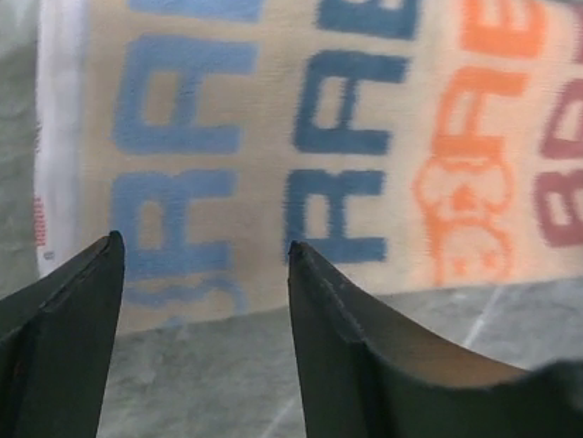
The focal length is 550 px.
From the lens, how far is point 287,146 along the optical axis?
7.32 inches

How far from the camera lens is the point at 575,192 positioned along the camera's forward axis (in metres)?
0.263

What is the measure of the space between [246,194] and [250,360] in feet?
0.279

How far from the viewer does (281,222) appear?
19.4 centimetres

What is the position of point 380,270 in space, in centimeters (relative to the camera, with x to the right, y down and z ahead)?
(3.3, 1.9, 21.4)

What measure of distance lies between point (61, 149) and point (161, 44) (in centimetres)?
4.1

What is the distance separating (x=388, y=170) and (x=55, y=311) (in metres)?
0.145

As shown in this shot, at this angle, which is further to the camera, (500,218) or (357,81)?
(500,218)

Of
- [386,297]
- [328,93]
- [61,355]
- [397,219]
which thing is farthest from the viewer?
[386,297]

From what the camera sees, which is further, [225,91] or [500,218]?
[500,218]

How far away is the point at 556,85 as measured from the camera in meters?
0.234

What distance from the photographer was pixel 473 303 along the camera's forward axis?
29.1cm

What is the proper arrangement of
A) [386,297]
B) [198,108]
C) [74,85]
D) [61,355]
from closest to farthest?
[61,355] < [74,85] < [198,108] < [386,297]

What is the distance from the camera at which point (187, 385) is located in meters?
0.224

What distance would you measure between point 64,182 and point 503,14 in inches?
6.55

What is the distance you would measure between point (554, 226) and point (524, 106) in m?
0.057

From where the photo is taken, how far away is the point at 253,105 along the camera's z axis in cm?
17.2

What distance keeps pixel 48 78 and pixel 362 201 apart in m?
0.117

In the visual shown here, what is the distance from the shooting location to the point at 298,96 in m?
0.180

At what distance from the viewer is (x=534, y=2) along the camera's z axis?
0.218m

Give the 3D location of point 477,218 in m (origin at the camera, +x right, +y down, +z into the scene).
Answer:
(0.076, -0.001, 0.236)

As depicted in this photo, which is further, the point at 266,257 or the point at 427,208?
the point at 427,208

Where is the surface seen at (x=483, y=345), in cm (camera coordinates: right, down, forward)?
(10.0, 6.6, 30.7)
